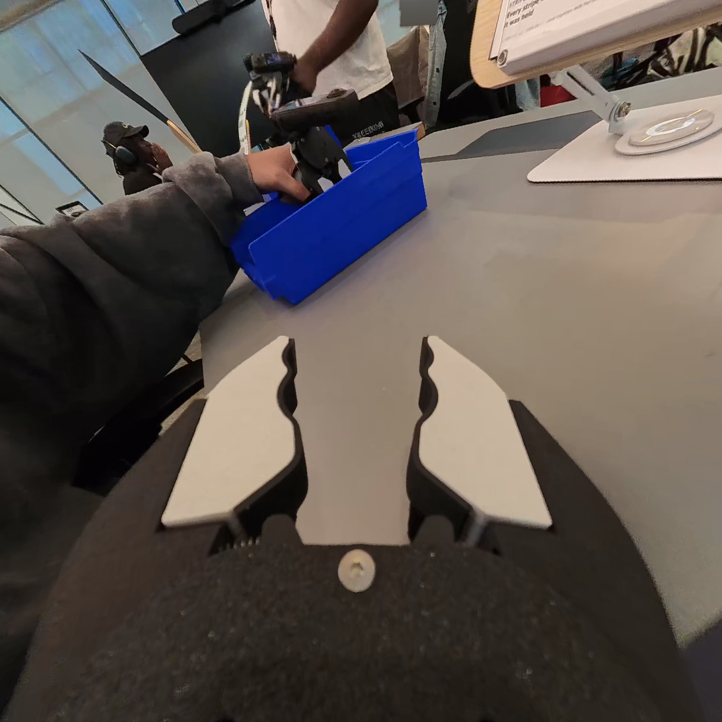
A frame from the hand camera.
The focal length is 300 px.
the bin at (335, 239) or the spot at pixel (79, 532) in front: spot at pixel (79, 532)
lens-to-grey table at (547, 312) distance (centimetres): 23.2
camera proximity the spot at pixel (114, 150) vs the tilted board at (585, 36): tilted board at (585, 36)
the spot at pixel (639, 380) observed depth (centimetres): 17.0
